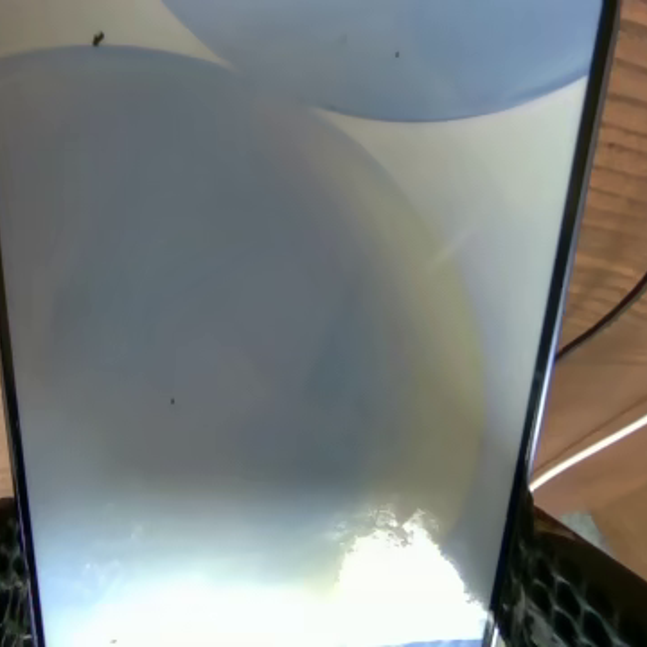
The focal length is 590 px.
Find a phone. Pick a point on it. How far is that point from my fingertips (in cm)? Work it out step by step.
Where the fingertips would meet: at (270, 531), depth ≈ 9.5 cm
Phone: at (275, 324), depth ≈ 7.5 cm
Forward = object depth - fingertip depth = 7.5 - 9.5 = -2.0 cm
Right of the fingertips ≈ 0.1 cm
Down from the fingertips ≈ -3.4 cm
Distance = √(forward² + right² + down²) = √((-2.0)² + 0.1² + (-3.4)²) = 3.9 cm
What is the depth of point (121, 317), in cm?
7.4
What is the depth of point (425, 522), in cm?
8.4
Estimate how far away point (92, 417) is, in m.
0.079
